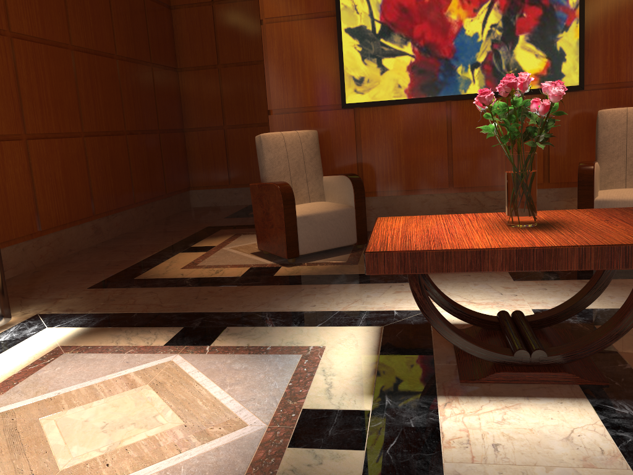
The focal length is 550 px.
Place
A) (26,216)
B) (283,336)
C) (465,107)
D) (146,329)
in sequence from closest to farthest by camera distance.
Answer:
(283,336) → (146,329) → (26,216) → (465,107)

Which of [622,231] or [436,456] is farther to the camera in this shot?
[622,231]

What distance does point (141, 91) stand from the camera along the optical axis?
6340mm

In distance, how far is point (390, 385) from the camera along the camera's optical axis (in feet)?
6.79

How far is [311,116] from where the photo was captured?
4.96 metres

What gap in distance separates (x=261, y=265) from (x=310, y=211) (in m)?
0.54

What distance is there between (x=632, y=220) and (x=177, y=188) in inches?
233

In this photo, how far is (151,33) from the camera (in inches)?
262

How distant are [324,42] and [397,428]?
3778mm

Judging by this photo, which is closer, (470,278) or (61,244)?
(470,278)

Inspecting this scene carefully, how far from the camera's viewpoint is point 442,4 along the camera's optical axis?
455cm

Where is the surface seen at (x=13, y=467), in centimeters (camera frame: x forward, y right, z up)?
(171, -95, -78)

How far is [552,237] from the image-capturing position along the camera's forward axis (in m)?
1.94

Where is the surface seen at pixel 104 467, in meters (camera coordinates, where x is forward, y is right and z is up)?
(1.67, -0.65, -0.77)

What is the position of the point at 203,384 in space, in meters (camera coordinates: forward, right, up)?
(2.19, -0.45, -0.67)

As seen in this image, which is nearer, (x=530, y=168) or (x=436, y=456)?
(x=436, y=456)

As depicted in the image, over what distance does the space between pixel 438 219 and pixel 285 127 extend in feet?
9.28

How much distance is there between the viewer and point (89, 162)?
5285 millimetres

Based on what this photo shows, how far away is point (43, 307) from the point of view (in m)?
3.40

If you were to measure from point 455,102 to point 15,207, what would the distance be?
3.69m

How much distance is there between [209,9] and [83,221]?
347 centimetres

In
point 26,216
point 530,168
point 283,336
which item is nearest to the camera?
point 530,168

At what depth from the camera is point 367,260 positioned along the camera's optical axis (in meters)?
1.93
